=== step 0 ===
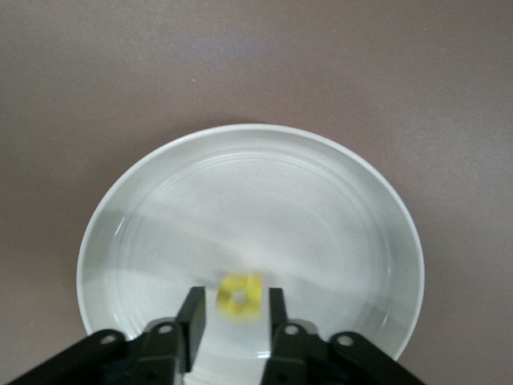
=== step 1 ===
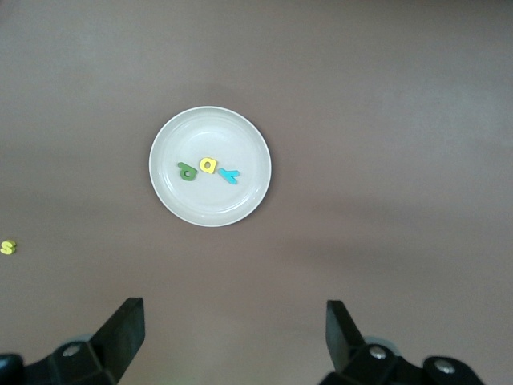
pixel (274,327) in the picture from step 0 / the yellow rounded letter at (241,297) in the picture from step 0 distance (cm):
6.0
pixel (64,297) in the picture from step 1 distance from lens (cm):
58.4
